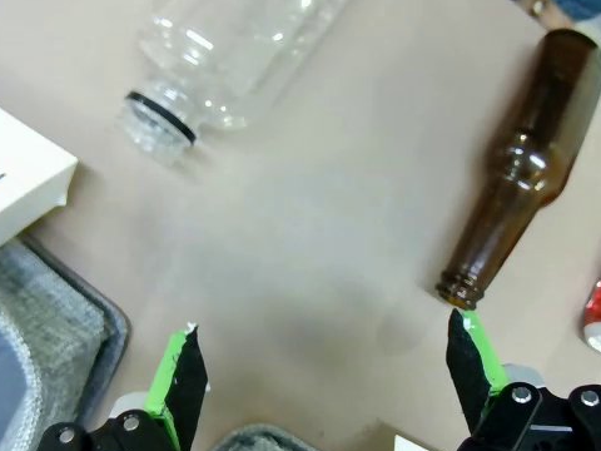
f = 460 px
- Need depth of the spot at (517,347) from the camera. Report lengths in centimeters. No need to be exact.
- 24 cm
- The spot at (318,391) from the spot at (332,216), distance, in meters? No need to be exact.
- 0.10 m
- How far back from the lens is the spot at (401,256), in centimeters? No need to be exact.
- 25 cm
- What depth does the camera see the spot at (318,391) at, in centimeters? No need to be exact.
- 24 cm
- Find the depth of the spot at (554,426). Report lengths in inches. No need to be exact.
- 3 in
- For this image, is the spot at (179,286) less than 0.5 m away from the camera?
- yes
